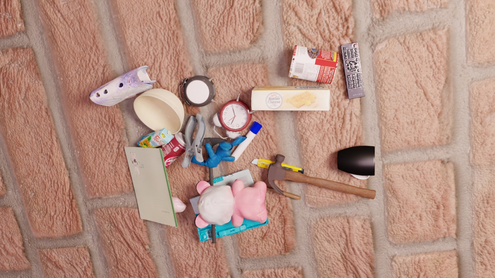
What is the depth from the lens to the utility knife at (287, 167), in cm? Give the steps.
Opposite edges: (251, 161), (304, 172)
Actual span parallel to the image plane ≈ 16.2 cm
Span in the image = √((304 − 251)² + (172 − 161)²) = 54 px
Focal length ≈ 350 px
Distance from the camera = focal length × actual span / span in the image = 350 × 16.2 / 54 = 105.0 cm
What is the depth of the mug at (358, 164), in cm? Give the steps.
Opposite edges: (337, 162), (374, 162)
Actual span parallel to the image plane ≈ 10.9 cm
Span in the image = 374 − 337 = 37 px
Distance from the camera = focal length × actual span / span in the image = 350 × 10.9 / 37 = 103.1 cm
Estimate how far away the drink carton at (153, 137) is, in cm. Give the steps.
Opposite edges: (138, 146), (172, 134)
Actual span parallel to the image plane ≈ 10.7 cm
Span in the image = √((172 − 138)² + (146 − 134)²) = 36 px
Distance from the camera = focal length × actual span / span in the image = 350 × 10.7 / 36 = 104.0 cm
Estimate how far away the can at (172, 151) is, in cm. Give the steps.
Opposite edges: (180, 132), (166, 166)
Actual span parallel to the image plane ≈ 11.4 cm
Span in the image = √((180 − 166)² + (166 − 132)²) = 37 px
Distance from the camera = focal length × actual span / span in the image = 350 × 11.4 / 37 = 107.8 cm
